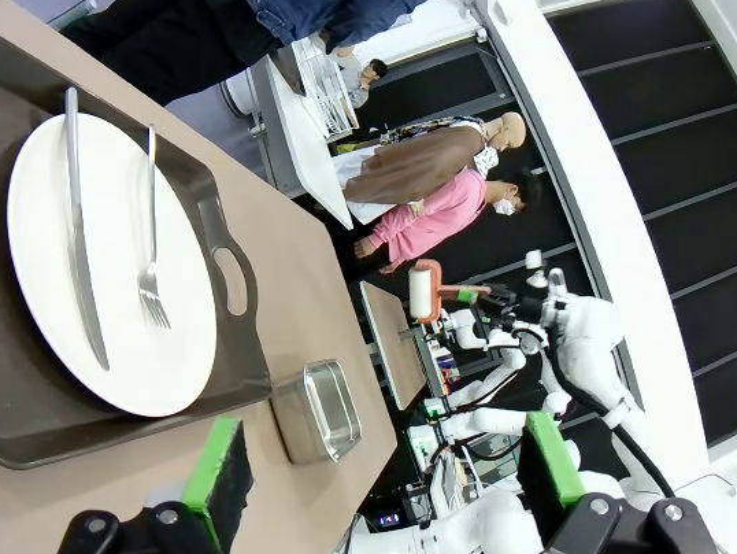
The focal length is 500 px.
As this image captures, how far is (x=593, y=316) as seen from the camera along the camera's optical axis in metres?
0.948

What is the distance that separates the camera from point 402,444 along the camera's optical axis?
2.006 m

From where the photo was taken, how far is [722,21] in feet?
13.043

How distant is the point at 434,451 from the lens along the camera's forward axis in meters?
2.110

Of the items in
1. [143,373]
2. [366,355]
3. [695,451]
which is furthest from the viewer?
[695,451]

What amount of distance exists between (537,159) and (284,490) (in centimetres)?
489.3

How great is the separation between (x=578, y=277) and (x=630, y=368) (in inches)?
40.82

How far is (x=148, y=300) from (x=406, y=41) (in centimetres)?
517.0

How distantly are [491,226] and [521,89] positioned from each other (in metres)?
1.501

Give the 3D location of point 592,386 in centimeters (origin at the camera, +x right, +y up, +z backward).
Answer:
(44.5, -21.6, -90.7)

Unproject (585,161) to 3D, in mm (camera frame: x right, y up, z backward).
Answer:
(2117, 1141, -4474)

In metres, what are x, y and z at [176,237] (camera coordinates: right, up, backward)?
(-0.189, 0.039, -0.464)

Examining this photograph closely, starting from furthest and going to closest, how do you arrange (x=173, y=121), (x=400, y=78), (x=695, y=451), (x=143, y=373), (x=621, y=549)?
(x=400, y=78), (x=695, y=451), (x=173, y=121), (x=143, y=373), (x=621, y=549)

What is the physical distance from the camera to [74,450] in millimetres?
248

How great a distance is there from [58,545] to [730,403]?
5327 millimetres

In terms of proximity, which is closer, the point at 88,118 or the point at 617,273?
the point at 88,118

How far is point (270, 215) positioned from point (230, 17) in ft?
1.458

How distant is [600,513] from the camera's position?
0.301 feet

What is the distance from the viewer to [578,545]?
0.083 metres

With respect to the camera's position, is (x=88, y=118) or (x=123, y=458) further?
(x=88, y=118)

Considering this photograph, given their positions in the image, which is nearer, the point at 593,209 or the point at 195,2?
the point at 195,2

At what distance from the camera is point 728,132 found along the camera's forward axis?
417.7cm

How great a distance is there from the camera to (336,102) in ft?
6.645
